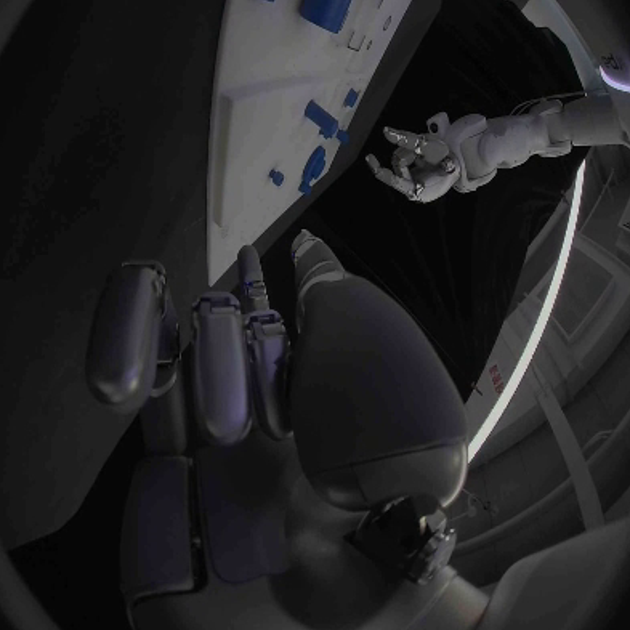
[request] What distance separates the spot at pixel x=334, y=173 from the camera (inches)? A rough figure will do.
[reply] About 25 in.
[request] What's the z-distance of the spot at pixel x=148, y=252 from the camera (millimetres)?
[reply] About 139 mm.
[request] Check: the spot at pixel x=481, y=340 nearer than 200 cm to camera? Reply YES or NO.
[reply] YES.
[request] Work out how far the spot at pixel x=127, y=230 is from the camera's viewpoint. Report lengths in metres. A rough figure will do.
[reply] About 0.11 m.
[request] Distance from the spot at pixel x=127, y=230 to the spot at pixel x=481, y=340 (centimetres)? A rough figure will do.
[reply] About 148 cm.
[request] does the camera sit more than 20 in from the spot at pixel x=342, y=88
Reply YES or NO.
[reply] NO.
